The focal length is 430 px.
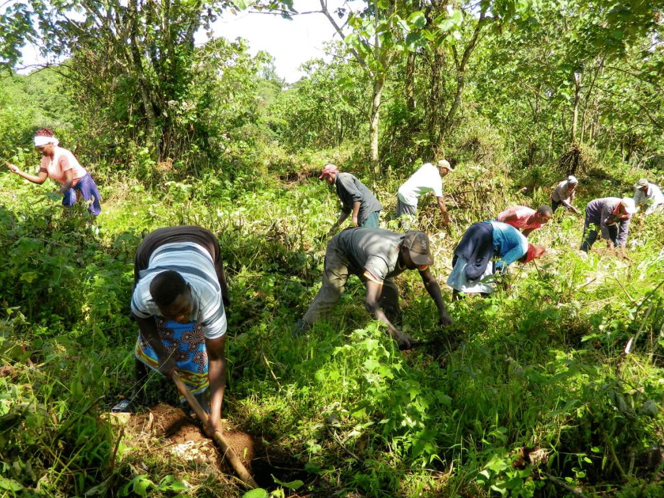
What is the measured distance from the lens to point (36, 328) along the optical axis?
3613 millimetres

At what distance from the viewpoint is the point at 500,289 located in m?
4.27

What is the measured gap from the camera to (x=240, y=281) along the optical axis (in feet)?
14.7

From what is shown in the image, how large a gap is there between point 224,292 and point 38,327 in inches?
61.3

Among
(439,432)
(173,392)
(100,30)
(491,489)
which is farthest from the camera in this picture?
(100,30)

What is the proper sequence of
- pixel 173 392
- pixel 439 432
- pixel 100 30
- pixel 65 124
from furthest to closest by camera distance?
pixel 65 124 → pixel 100 30 → pixel 173 392 → pixel 439 432

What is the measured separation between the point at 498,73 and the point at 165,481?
1278 centimetres

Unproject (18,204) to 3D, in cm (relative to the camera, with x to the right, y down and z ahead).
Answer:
(-407, -58, 563)

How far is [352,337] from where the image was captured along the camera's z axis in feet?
10.2

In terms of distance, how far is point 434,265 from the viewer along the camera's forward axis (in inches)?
215

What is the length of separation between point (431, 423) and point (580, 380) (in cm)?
110

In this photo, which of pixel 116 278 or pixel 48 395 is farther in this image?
pixel 116 278

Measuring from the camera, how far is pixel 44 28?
27.8 feet

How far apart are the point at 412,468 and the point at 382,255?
1.49 metres

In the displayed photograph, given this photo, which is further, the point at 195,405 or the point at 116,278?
the point at 116,278

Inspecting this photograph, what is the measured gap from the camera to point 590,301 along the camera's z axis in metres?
4.18

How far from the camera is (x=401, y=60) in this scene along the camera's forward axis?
8343 millimetres

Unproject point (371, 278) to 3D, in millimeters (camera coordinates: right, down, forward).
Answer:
(290, 215, 3211)

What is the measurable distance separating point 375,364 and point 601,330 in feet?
6.95

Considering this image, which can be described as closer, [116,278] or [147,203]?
[116,278]

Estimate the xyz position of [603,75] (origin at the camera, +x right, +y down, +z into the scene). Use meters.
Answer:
(7.68, -4.92, 12.28)

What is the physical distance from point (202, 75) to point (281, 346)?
7146 millimetres

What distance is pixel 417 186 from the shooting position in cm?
601
